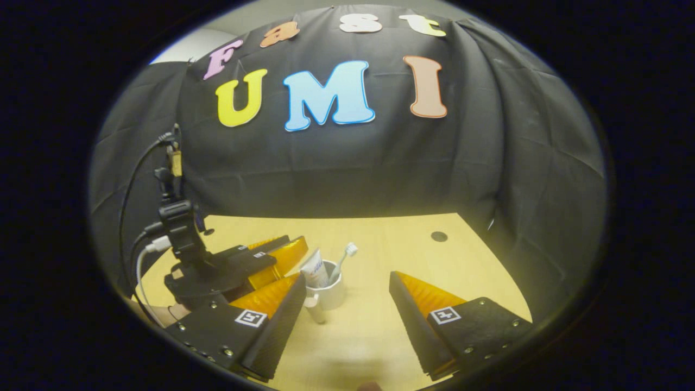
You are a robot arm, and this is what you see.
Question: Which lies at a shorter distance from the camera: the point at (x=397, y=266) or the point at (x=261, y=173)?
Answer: point at (x=397, y=266)

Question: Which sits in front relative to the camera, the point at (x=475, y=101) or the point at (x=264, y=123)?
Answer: point at (x=475, y=101)

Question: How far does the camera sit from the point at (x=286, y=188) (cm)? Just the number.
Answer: 72.2

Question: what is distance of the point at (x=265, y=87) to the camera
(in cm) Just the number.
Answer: 55.9

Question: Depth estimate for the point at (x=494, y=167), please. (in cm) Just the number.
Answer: 53.0

